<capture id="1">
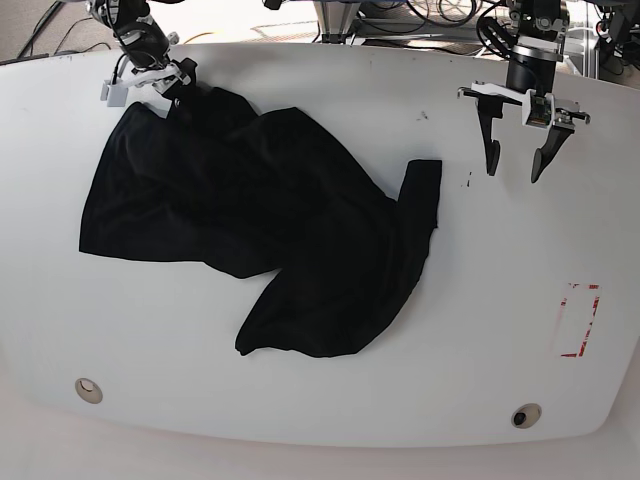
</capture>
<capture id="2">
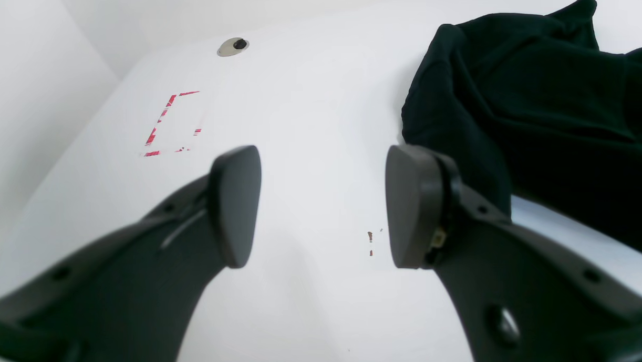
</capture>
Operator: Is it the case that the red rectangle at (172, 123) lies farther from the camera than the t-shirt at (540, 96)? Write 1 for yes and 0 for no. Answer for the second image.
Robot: 1
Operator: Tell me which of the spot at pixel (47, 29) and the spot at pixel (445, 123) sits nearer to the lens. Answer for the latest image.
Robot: the spot at pixel (445, 123)
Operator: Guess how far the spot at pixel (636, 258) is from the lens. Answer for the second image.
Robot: It's roughly 19.1 centimeters from the lens.
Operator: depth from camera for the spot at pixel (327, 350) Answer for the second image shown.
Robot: 20.1 centimeters or so.
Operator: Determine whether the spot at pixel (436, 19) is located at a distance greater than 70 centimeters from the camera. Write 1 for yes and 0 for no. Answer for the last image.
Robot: 0
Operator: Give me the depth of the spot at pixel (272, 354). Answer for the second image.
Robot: Its depth is about 20.7 centimeters.
